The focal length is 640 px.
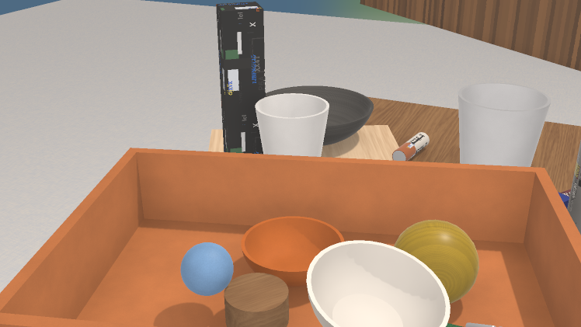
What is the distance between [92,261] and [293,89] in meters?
0.43

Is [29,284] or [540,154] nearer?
[29,284]

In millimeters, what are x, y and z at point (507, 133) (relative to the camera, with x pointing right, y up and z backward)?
(207, 28, -613)

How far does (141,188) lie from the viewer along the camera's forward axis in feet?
2.02

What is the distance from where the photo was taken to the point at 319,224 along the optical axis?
563 mm

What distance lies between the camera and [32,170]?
8.729ft

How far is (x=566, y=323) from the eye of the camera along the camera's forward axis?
0.45 m

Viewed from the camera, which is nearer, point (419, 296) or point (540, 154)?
point (419, 296)

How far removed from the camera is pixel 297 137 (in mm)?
656

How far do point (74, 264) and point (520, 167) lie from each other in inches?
15.04

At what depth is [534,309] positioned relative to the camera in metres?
0.50

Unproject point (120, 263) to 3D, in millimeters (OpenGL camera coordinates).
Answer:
(-150, -88, -559)

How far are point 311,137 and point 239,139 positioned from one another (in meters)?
0.10

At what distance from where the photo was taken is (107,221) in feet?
1.77

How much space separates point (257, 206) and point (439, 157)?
267 mm

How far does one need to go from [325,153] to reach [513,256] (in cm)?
27.5

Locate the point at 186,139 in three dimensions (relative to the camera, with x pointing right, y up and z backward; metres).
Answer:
(-0.483, 0.112, -2.956)

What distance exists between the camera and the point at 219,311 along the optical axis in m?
0.50

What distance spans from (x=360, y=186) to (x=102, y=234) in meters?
0.23

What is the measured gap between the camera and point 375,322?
0.43 m
